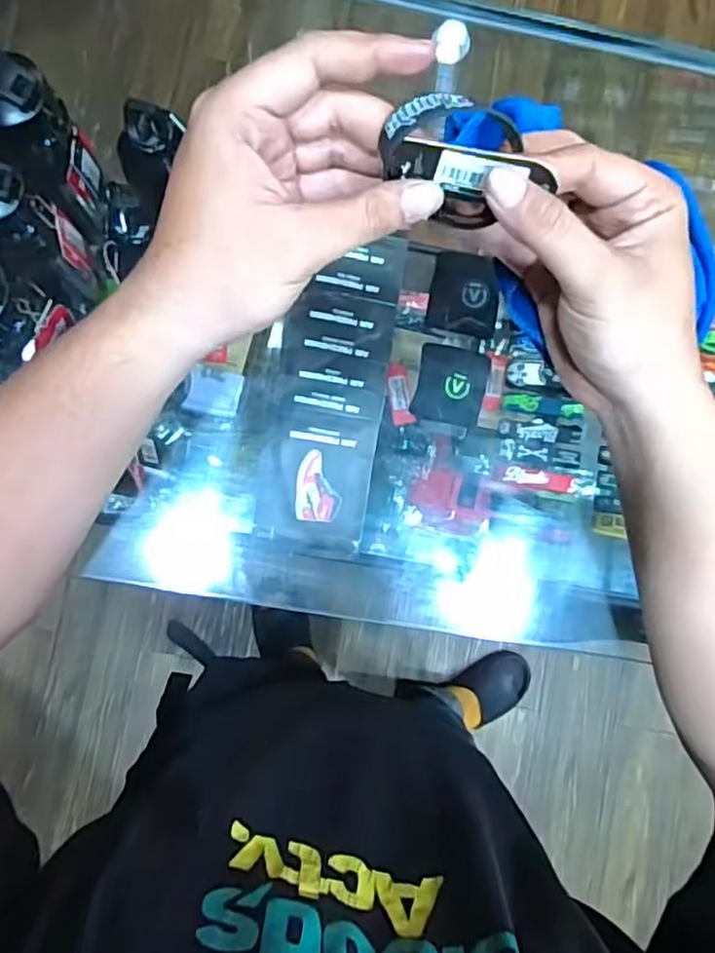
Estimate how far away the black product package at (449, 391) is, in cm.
69.6
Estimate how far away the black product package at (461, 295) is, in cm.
69.4
